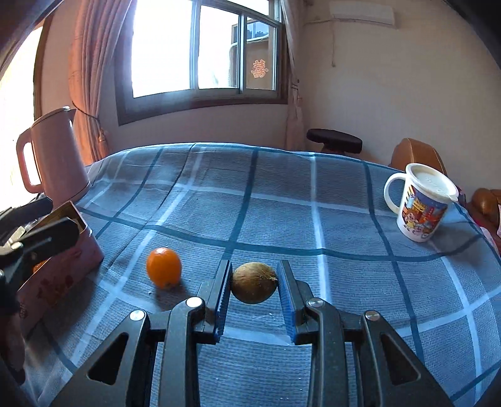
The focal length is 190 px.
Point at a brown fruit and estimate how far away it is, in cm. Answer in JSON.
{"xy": [254, 282], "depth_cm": 10.4}
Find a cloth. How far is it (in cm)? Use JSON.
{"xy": [282, 194], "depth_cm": 29.9}
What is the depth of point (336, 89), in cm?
174.1
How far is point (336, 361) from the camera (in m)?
0.043
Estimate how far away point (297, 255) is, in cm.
20.5
